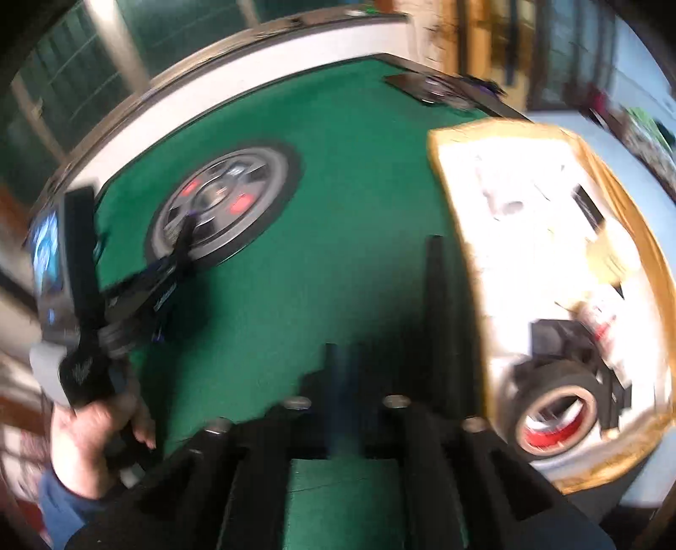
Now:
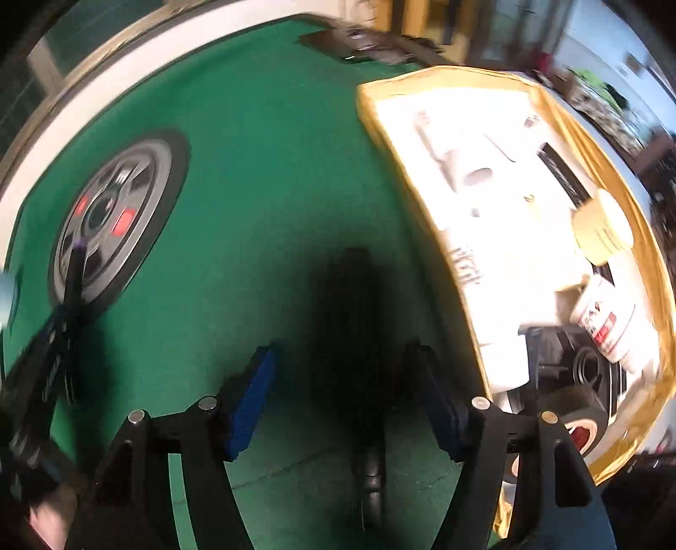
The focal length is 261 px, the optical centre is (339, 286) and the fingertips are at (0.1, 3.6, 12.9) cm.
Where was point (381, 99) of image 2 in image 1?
[443, 144]
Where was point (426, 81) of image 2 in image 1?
[483, 131]
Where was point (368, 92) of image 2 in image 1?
[434, 137]
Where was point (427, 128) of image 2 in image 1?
[480, 168]
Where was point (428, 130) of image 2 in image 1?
[481, 170]
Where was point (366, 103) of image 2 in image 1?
[432, 145]
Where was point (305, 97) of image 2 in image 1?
[394, 132]
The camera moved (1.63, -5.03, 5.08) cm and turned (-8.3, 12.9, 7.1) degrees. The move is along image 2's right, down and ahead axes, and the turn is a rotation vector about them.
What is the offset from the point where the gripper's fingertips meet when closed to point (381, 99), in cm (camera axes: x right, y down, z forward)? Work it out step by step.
Same point in image 1: (443, 144)
Lens distortion: too large to triangulate
Depth ≈ 14.9 cm
Right of the camera ≈ 3.0 cm
Down from the camera ≈ -13.3 cm
Offset = (right, down, depth) - fingertips = (3.0, -13.3, 14.9) - (0.1, 3.6, 12.9) = (2.9, -16.9, 2.0) cm
Is that point where the fingertips would close? no
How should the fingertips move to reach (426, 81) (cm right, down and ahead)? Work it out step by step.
Same point in image 1: (483, 131)
Lens distortion: too large to triangulate
Depth ≈ 14.1 cm
Right of the camera ≈ 6.5 cm
Down from the camera ≈ -15.2 cm
Offset = (right, down, depth) - fingertips = (6.5, -15.2, 14.1) - (0.1, 3.6, 12.9) = (6.4, -18.8, 1.2) cm
Is that point where the fingertips would close? no
